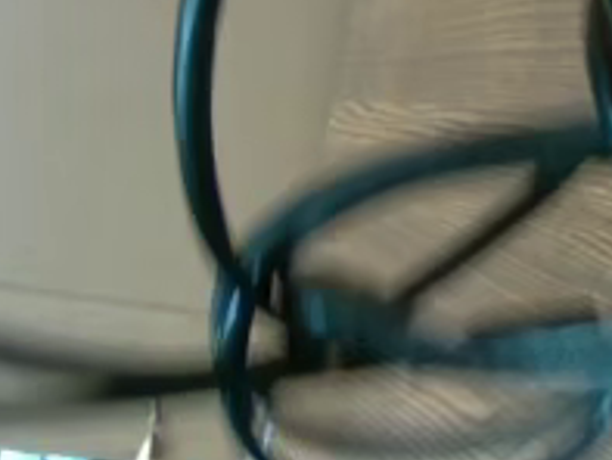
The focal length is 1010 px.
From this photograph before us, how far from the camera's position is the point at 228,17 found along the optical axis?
986 mm

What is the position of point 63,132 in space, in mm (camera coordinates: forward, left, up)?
(963, 206, 85)

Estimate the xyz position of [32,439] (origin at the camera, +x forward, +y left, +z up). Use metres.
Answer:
(0.985, 0.243, -0.194)

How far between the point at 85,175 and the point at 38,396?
206 mm

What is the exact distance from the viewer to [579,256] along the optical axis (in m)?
0.483

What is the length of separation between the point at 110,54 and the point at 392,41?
280mm

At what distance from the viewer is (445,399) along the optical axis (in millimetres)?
609

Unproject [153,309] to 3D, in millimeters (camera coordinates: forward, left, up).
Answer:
(994, 136, -76)

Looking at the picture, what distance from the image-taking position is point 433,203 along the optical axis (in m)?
0.677

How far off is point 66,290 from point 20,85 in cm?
18.4

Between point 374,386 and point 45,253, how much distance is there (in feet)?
1.244

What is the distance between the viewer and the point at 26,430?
98.2cm

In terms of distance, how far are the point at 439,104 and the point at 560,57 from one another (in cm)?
16.5

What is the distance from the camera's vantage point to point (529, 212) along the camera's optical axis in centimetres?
53.9

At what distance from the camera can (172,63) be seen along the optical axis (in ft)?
3.209

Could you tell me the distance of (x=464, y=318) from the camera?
0.598 m

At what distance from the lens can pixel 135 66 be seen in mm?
971
